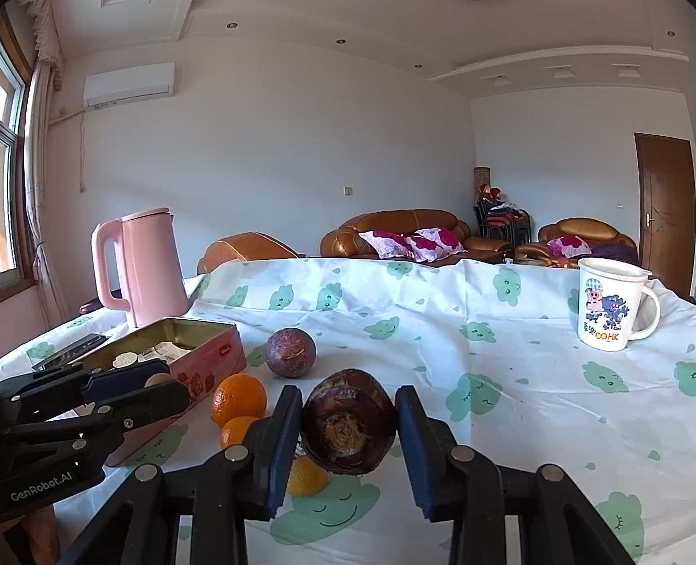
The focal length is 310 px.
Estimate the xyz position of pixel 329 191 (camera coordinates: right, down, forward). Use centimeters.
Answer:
(-18.2, -92.1, 301.6)

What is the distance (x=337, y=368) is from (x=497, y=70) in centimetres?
438.9

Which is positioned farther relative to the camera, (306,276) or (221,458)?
(306,276)

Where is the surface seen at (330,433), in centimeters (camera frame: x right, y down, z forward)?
(-0.6, 5.4, 10.2)

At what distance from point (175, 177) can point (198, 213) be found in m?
0.385

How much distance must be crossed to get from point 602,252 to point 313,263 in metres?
3.473

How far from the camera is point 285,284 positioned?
0.558 m

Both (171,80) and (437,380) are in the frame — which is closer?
(437,380)

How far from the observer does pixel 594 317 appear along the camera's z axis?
0.275m

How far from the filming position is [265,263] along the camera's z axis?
2.000ft

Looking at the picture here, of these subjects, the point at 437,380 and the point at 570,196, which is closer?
the point at 437,380

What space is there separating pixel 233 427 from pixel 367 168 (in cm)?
336.8

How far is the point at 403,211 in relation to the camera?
3.361m

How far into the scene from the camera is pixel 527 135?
358.1cm

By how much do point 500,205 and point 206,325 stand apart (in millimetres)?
4367

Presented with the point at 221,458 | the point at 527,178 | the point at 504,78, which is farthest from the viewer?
the point at 527,178

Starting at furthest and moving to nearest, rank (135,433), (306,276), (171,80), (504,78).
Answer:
(504,78) → (171,80) → (306,276) → (135,433)

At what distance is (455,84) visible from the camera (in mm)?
3640

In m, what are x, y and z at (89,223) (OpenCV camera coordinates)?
(-1.998, -0.528, 1.744)

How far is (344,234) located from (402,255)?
1.914 feet

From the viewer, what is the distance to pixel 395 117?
337.0 cm

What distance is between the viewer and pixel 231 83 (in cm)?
225.2

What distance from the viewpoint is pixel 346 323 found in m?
0.428
